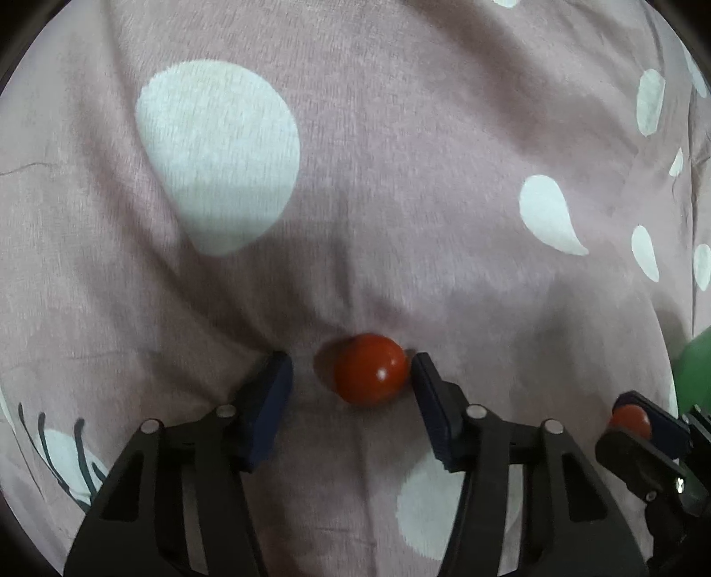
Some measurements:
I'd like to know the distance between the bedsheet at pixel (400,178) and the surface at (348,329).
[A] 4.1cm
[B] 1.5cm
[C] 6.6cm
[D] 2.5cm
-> [C]
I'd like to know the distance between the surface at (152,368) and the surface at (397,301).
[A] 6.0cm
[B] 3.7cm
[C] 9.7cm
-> [C]
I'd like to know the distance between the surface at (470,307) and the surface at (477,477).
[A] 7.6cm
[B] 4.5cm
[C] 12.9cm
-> [A]
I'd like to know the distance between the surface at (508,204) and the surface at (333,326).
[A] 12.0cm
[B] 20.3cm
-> [A]
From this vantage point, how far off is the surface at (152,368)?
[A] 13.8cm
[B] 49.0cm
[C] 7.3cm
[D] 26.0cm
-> [C]
